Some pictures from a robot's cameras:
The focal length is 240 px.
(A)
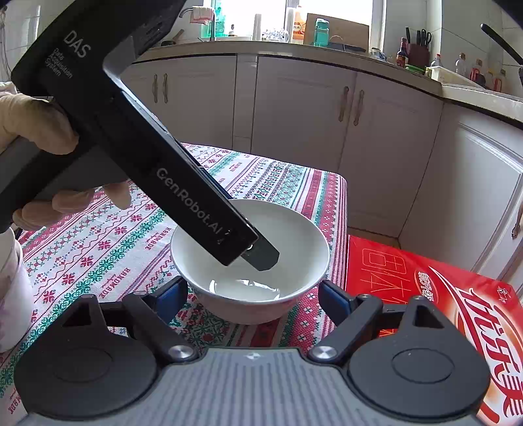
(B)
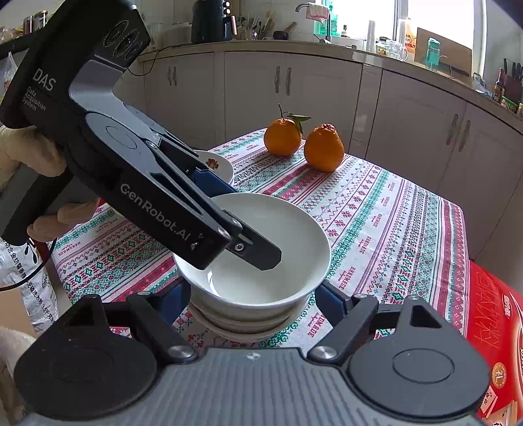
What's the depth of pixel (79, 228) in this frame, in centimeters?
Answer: 31.3 centimetres
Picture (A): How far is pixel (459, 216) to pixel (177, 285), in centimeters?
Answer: 76.7 centimetres
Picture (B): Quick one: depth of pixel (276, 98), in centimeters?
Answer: 109.5 centimetres
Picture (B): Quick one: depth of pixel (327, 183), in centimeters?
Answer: 43.1 centimetres
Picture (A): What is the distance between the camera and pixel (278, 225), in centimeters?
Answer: 19.4 centimetres
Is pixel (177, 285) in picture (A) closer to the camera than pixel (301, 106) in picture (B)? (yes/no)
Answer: Yes
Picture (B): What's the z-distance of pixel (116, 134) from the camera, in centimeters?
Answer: 8.8 centimetres
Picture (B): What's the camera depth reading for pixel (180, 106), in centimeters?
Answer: 148.9 centimetres
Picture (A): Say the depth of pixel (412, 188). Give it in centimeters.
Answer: 87.4 centimetres
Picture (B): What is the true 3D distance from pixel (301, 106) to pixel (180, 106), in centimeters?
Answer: 89.4 centimetres
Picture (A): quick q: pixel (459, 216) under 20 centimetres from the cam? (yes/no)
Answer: No
